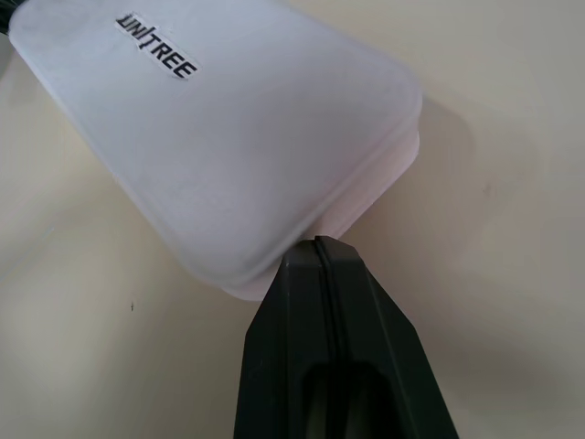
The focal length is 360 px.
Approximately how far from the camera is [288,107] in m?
0.10

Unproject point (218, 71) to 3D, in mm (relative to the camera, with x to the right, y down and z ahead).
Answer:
(-22, -47, 114)

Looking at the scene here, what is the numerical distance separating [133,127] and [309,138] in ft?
0.19

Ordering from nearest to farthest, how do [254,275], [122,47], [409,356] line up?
[409,356], [254,275], [122,47]

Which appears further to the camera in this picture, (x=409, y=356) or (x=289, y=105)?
(x=289, y=105)

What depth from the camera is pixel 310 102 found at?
0.10 meters

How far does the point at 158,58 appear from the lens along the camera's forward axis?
123 millimetres

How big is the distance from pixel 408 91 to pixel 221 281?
67 mm

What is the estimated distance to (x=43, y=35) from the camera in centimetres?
13.5

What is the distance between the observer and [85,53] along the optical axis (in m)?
0.12

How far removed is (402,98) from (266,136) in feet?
0.12

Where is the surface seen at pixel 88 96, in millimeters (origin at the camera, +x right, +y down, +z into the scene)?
(-66, -40, 117)

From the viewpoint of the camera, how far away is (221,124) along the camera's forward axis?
0.339 feet

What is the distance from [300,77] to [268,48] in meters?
0.02

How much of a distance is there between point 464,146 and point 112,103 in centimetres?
11.5

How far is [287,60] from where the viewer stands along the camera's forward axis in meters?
0.11

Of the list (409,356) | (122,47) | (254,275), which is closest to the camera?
(409,356)

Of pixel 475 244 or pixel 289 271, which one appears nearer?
pixel 289 271

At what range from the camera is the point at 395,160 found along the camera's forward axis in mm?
99

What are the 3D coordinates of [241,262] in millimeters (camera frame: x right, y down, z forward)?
(-11, 10, 84)

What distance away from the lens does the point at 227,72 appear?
11.3cm

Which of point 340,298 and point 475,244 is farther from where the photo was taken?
point 475,244

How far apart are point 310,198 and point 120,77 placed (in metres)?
0.08
